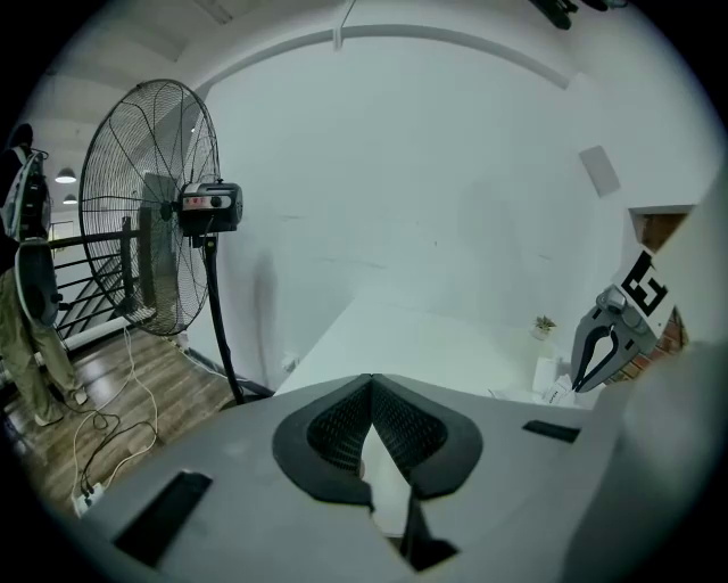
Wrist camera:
What depth does the camera see the spot at pixel (302, 259) at in inches? Format: JSON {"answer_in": 23.9}
How far are the spot at pixel (344, 360) and the spot at pixel (391, 252) from each other in inches? Format: JSON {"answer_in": 15.4}
The spot at pixel (453, 265): more than 37 in from the lens or not? Format: JSON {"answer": false}
